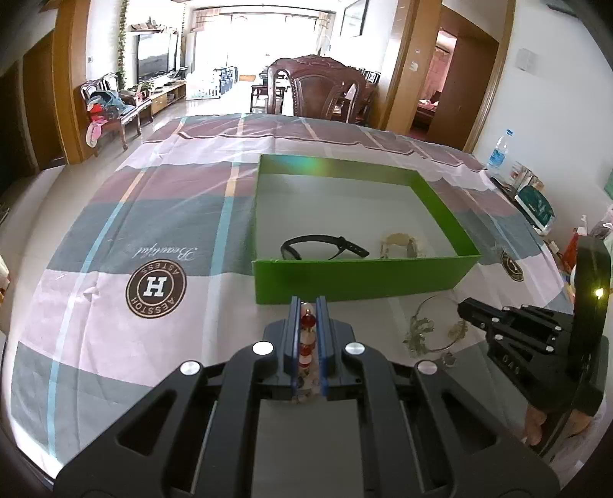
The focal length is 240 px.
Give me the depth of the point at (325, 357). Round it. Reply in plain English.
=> The point at (325, 357) has a depth from the camera of 8 centimetres.
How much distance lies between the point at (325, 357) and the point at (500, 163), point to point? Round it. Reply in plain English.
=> The distance separating the point at (325, 357) and the point at (500, 163) is roughly 118 centimetres.
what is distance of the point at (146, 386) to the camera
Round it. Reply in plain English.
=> The point at (146, 386) sits 15 centimetres from the camera.
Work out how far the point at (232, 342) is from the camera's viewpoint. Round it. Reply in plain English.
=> Along the camera's viewing axis, the point at (232, 342) is 21 centimetres out.
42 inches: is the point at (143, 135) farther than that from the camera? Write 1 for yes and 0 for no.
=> 1
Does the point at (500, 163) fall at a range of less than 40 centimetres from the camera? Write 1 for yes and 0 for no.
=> 0
